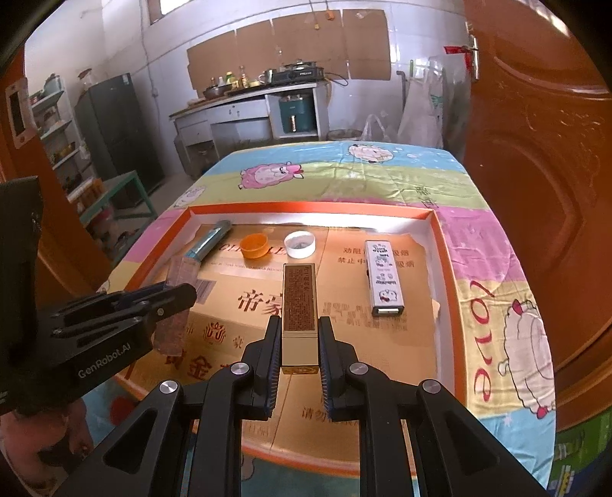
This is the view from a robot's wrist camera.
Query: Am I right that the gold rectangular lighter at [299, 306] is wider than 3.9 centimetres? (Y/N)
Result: N
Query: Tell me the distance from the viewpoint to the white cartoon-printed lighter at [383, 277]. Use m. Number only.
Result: 0.183
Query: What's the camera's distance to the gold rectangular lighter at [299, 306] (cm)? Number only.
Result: 11.6
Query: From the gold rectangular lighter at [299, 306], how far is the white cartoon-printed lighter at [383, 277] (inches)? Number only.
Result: 3.7
